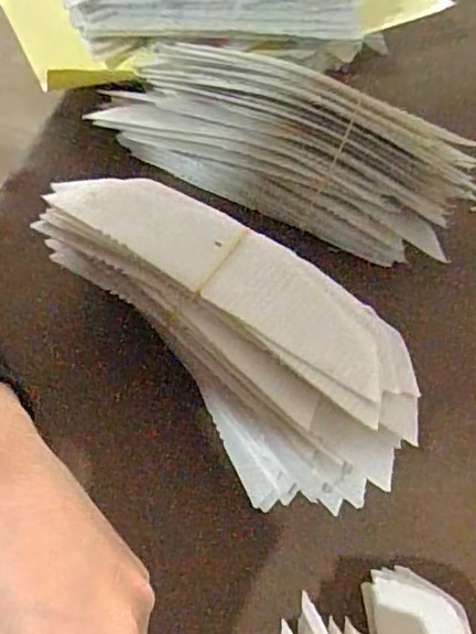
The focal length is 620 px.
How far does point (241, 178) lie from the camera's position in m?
0.413

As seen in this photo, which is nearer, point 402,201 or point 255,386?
point 255,386

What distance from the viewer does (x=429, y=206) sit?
0.394 metres

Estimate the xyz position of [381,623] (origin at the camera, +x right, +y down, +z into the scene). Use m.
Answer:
(0.067, 0.143, 0.275)

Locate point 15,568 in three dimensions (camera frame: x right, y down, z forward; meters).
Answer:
(-0.079, 0.089, 0.208)

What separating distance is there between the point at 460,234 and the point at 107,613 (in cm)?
30.3

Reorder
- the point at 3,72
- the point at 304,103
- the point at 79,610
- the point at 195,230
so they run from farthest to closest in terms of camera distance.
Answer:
the point at 3,72 > the point at 304,103 > the point at 195,230 > the point at 79,610

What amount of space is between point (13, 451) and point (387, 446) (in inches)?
6.51

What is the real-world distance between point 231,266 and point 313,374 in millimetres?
67

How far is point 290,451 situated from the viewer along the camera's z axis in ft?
0.977

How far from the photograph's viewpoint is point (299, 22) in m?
0.437

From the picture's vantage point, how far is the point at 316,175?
0.392 meters

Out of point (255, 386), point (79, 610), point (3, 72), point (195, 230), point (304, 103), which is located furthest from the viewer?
point (3, 72)

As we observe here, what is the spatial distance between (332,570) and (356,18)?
1.170 feet

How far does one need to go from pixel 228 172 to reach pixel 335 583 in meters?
0.259

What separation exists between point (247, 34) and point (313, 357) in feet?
0.826

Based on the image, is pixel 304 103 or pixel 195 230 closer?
pixel 195 230

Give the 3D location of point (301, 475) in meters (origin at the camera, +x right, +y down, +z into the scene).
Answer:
(0.032, 0.080, 0.302)

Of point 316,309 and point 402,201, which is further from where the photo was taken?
point 402,201

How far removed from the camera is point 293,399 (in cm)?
28.5

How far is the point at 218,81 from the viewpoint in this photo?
0.397 meters

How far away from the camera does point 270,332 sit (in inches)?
11.44

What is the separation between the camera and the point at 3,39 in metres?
1.433
